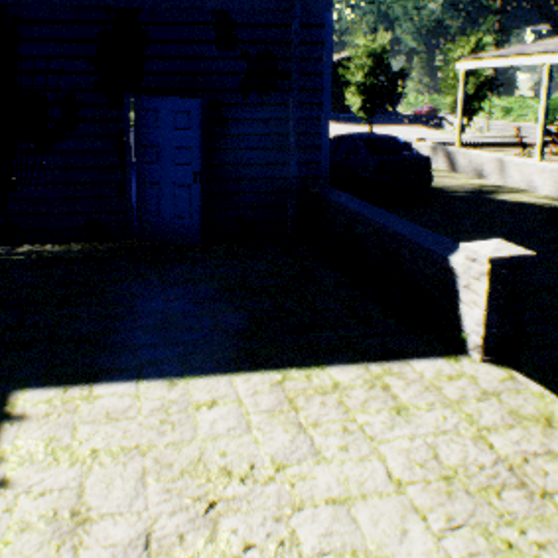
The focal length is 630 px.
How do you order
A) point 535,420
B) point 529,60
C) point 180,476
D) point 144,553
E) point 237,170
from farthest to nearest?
point 529,60 > point 237,170 > point 535,420 > point 180,476 > point 144,553

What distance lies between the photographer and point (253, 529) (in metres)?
3.55

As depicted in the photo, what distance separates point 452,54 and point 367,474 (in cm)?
3942

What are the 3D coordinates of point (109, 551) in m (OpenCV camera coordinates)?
(-0.89, 1.39, 3.33)

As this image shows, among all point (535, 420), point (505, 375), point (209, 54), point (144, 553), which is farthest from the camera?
point (209, 54)

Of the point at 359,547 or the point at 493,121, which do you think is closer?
the point at 359,547

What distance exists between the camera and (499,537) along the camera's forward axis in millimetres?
3599

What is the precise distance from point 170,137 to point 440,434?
6.16 m

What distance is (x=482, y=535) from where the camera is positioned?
361cm

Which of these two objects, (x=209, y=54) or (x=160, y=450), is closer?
(x=160, y=450)

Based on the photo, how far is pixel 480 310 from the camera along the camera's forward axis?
5.66 m

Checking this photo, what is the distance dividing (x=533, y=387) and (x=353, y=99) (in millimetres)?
34466

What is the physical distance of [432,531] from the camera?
142 inches

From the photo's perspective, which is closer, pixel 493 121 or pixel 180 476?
pixel 180 476

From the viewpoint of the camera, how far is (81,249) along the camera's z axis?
918 centimetres

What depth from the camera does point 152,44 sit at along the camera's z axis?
8.97 metres

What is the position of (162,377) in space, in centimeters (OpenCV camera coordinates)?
(-98, 80, 525)

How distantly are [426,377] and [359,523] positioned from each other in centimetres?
202

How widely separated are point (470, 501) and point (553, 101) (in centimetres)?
7502

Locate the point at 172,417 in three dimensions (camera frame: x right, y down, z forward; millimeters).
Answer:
(-789, 986, 4647)

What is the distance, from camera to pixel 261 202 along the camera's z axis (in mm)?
10092

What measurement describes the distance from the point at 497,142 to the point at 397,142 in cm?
1080

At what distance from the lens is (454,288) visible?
20.1 ft
